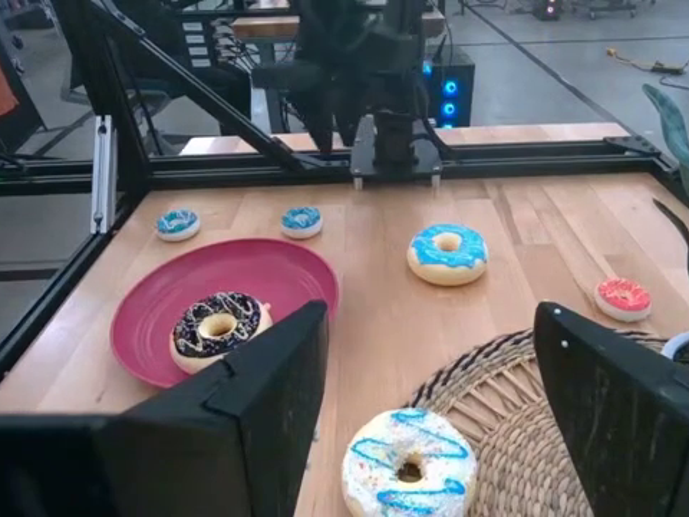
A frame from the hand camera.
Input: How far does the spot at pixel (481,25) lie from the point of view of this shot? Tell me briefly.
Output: Looks like 466.9 centimetres.
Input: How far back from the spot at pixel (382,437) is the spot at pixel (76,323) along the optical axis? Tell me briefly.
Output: Around 17.0 centimetres deeper.
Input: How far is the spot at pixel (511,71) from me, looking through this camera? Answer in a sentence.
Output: The depth is 381.8 centimetres.
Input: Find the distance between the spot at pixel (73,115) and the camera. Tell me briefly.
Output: Close to 313.1 centimetres.
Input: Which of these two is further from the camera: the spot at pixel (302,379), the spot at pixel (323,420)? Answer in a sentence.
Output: The spot at pixel (323,420) is the more distant one.
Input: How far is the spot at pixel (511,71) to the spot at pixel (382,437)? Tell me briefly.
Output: Close to 416.8 centimetres.
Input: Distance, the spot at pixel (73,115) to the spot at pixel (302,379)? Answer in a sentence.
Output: I get 362.6 centimetres.
